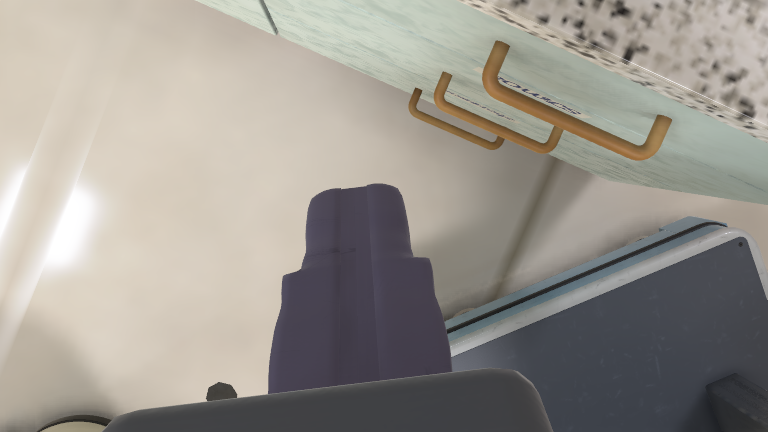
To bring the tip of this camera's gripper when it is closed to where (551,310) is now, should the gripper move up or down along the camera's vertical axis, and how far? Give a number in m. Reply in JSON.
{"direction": "down", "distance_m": 0.142}

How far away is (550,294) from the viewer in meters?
1.117

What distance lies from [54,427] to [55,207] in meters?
0.377

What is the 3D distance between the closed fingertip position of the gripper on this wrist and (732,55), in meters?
0.296

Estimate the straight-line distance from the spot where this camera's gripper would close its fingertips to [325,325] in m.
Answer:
0.058

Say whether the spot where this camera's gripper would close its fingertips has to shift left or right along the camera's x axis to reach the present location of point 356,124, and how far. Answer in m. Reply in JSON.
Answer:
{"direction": "left", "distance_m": 0.042}

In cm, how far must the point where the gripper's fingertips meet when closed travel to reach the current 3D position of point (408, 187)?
109.2

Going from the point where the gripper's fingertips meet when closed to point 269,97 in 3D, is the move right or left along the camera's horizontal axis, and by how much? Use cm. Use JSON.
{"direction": "left", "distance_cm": 19.1}

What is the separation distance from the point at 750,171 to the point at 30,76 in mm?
1092

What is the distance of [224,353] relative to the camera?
4.151 ft

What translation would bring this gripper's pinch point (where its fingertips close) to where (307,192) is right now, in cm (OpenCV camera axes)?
(-12.8, -4.2, 107.7)

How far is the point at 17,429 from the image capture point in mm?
1251

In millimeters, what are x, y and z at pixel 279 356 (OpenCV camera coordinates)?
(-16, 21, 107)

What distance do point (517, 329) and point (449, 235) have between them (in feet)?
0.843

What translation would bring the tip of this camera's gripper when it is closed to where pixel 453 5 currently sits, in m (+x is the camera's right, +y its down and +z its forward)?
(0.054, -0.145, 0.317)

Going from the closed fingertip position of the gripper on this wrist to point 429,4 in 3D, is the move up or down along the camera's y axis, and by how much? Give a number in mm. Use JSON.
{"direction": "up", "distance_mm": 153}

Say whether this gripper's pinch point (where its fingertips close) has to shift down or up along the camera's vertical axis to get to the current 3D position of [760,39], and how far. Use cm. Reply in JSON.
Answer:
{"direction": "up", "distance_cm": 9.5}

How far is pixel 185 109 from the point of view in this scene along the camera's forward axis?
121.4 cm

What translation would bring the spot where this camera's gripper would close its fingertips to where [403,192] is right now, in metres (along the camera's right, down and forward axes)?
(0.041, -0.042, 1.090)

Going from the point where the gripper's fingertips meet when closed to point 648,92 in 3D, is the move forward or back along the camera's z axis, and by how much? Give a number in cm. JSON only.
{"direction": "forward", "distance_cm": 32.8}
